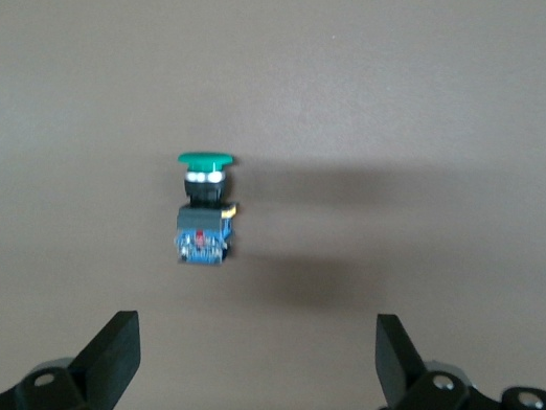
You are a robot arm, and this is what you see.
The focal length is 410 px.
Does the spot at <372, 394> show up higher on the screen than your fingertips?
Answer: no
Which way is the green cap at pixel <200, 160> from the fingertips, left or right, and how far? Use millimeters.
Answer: 49 to the left
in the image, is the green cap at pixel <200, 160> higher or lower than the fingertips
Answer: higher
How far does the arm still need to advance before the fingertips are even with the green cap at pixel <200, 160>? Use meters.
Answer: 0.124
